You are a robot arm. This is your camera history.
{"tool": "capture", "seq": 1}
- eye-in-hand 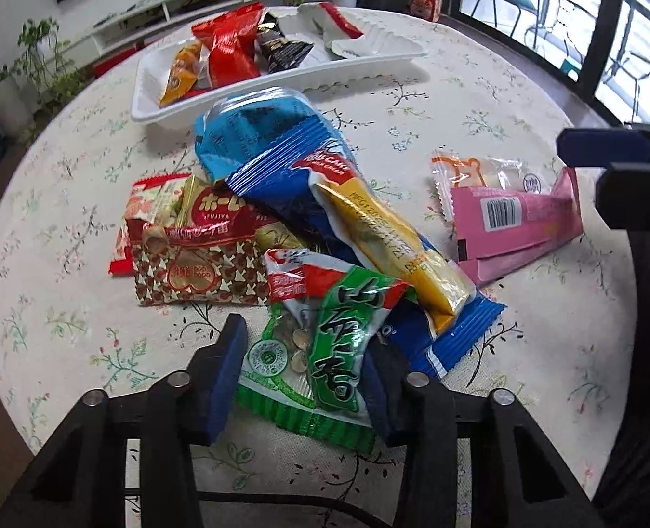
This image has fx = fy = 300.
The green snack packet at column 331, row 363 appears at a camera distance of 10.2 cm.
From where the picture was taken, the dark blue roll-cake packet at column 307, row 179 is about 12.2 cm away.
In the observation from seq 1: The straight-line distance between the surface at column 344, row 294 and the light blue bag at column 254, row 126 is 10.9 cm.
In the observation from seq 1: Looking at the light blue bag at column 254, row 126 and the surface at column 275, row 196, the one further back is the light blue bag at column 254, row 126.
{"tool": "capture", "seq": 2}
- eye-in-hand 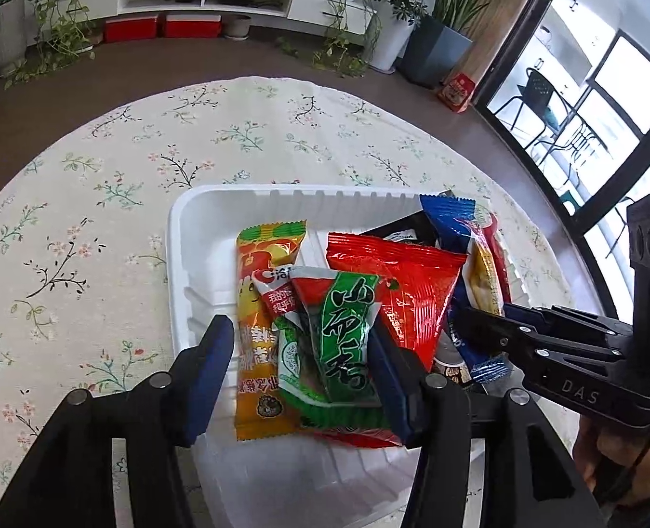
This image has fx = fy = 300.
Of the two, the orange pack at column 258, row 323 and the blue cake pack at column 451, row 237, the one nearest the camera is the orange pack.
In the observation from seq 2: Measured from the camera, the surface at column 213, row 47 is 125.9 cm away.
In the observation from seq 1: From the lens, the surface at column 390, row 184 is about 18.3 cm away.
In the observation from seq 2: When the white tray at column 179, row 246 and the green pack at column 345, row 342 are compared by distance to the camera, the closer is the green pack.
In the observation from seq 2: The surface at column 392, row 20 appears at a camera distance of 137.1 cm.
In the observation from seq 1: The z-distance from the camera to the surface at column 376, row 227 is 11.3 cm.
